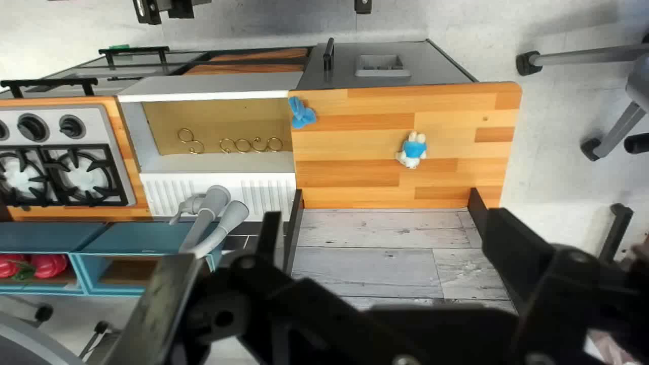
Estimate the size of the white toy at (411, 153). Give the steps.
True span ≈ 6.6 cm
Opposite edges: (404, 165), (424, 135)
Apparent span = sqrt((424 - 404)^2 + (165 - 135)^2) = 36 px
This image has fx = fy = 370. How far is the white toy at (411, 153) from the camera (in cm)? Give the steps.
Depth = focal length * true span / apparent span = 370 * 6.6 / 36 = 67.8 cm
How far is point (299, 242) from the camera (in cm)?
69.5
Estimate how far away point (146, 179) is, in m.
0.79
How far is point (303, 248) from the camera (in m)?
0.68
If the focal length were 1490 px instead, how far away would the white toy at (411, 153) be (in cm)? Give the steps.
Depth = focal length * true span / apparent span = 1490 * 6.6 / 36 = 273.2 cm
